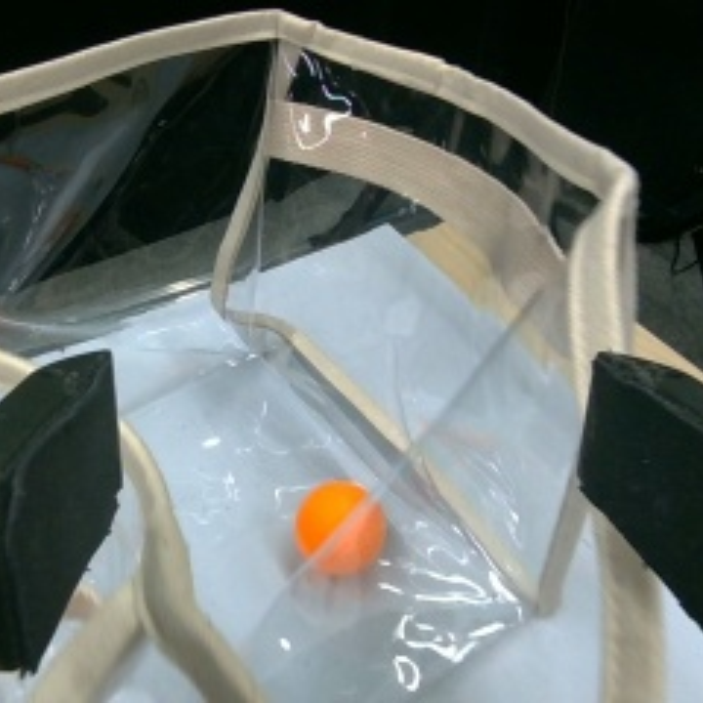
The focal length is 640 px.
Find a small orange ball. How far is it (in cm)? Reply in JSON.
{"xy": [338, 516], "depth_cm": 27.9}
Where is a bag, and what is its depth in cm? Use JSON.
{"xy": [235, 197], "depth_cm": 31.3}
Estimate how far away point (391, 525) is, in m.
0.31
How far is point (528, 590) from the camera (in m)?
0.28
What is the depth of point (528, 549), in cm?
29.4
